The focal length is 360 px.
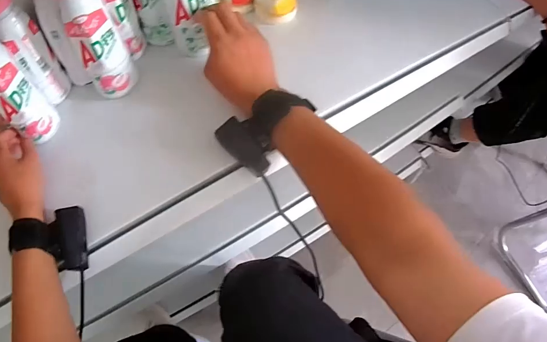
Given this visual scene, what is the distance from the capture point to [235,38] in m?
0.39

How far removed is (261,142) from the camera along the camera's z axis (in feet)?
1.26

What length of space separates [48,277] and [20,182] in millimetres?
126

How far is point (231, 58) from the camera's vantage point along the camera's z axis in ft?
1.30

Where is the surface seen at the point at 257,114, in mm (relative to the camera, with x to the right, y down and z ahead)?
(-16, -60, 376)

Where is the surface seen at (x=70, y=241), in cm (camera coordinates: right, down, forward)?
(-21.3, 7.5, 32.6)

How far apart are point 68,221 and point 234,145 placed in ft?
0.67

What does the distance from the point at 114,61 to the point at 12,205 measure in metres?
0.22

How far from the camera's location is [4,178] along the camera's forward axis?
341 mm

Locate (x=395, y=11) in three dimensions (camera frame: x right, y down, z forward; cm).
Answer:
(24.7, -31.8, 63.2)

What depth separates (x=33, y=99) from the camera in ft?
1.22

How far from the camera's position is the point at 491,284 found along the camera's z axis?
0.22 meters

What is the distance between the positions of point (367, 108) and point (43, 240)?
1.503 feet

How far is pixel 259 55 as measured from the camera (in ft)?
1.33

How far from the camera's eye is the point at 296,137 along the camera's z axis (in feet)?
1.18

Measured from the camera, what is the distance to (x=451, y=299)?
0.702ft
